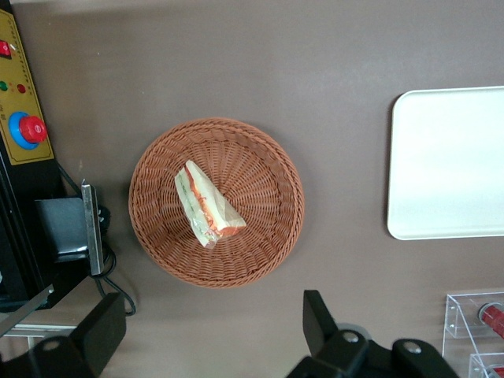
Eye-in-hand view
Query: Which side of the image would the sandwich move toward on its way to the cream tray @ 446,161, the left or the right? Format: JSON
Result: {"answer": "right"}
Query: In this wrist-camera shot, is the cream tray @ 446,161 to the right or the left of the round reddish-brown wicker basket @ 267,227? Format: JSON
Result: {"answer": "right"}
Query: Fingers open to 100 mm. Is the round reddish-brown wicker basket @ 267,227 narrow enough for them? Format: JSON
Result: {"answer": false}
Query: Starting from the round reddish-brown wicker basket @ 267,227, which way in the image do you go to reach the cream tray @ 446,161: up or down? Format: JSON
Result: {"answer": "up"}
